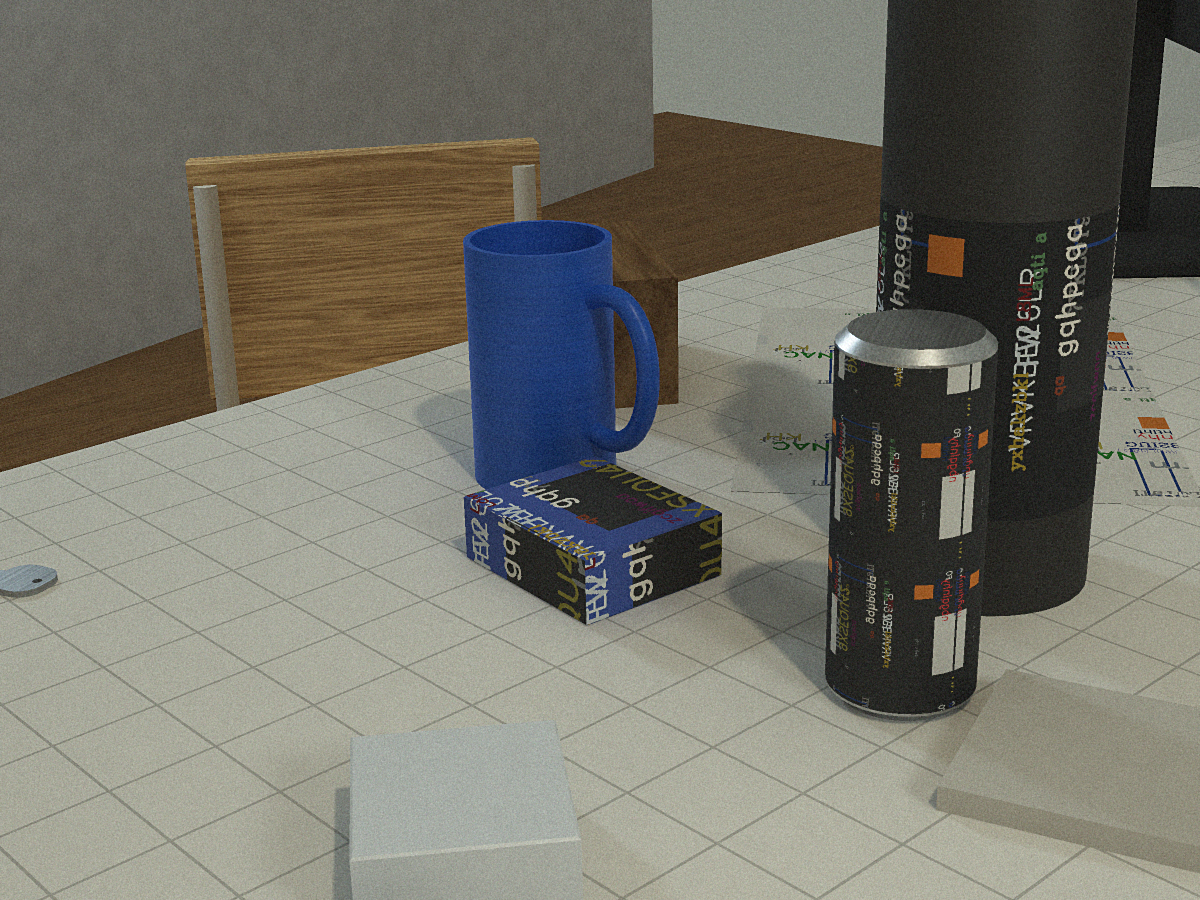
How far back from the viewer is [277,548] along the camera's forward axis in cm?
74.0

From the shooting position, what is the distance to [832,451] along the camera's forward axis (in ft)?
1.904

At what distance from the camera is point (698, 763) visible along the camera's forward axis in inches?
22.47

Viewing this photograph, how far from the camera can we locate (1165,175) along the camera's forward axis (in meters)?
1.385

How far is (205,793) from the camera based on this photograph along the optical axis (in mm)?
560

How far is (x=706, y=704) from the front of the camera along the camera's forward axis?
0.607 metres

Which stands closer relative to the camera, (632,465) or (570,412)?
(570,412)

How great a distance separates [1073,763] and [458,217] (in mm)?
1635

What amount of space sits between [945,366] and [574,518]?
0.197 m

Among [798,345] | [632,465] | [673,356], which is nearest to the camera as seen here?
[632,465]

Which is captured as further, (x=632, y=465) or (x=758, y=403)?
(x=758, y=403)

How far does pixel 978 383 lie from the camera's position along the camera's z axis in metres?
0.551

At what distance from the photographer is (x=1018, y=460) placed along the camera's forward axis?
642mm

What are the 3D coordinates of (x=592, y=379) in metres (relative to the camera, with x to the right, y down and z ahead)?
(-0.003, -0.032, 0.773)

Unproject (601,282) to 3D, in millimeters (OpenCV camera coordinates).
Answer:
(1, -74, 763)

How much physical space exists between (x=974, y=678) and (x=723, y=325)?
1.513ft

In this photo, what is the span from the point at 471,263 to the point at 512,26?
4.585 m
